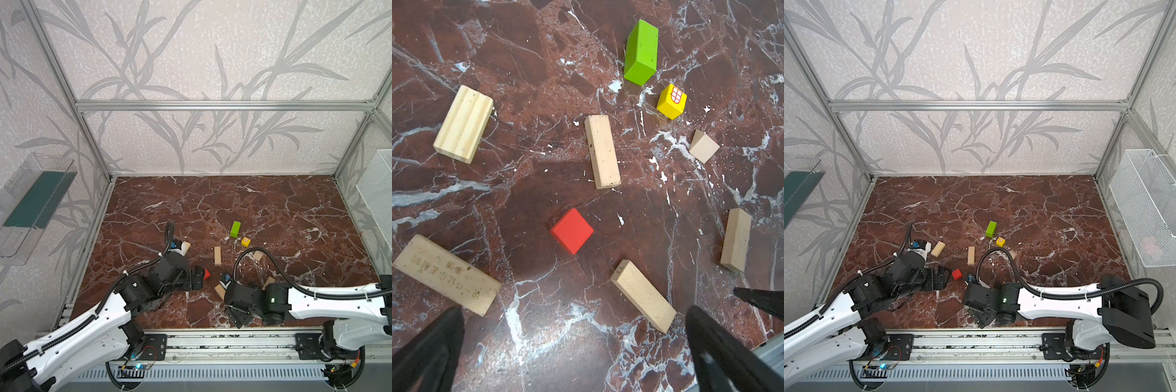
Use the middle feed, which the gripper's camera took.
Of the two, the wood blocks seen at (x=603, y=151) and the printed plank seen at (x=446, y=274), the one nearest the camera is the printed plank.
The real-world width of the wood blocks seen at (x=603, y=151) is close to 0.029 m.
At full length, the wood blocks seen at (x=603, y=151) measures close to 0.077 m.
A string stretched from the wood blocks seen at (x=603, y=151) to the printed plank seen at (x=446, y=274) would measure 0.178 m.
